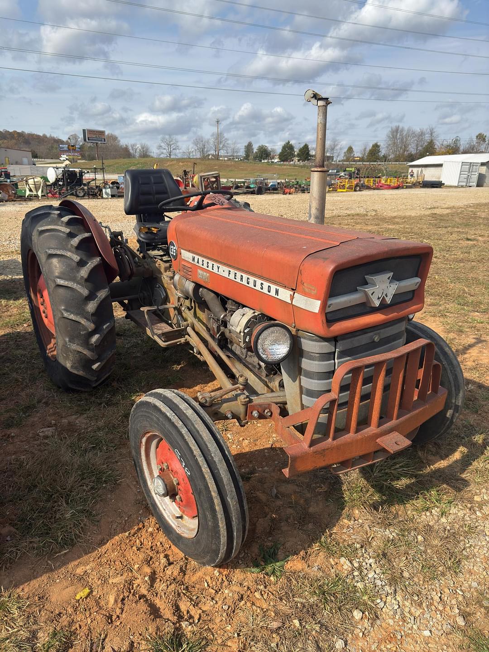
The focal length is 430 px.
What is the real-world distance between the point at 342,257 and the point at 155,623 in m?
1.74

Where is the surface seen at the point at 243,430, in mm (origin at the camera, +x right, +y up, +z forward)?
(-8, -758, 3145)

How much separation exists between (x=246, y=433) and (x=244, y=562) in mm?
1054

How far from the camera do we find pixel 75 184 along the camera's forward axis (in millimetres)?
23562

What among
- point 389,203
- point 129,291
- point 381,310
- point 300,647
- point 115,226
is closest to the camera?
point 300,647

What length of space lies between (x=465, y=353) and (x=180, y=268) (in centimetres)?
303

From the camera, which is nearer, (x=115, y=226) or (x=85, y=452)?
(x=85, y=452)

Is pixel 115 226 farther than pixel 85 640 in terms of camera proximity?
Yes

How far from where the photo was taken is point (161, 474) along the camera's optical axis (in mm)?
2191

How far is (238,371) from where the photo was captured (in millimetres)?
2574

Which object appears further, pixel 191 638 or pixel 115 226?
pixel 115 226

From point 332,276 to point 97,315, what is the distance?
70.7 inches

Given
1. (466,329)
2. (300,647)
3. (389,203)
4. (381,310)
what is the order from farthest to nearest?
1. (389,203)
2. (466,329)
3. (381,310)
4. (300,647)

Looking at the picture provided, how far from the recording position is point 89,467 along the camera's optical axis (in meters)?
2.66

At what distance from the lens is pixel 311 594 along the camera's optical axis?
77.2 inches

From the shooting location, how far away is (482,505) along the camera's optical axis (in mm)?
2486

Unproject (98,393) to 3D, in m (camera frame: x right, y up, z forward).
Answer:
(-1.17, -0.54, 3.47)

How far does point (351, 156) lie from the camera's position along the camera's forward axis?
79750 millimetres

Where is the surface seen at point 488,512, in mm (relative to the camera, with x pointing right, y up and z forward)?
(1373, -1049, 2443)

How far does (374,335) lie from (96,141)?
3546 cm

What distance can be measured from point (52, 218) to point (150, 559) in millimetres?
2390

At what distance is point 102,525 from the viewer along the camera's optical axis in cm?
230

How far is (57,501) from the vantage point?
241 centimetres
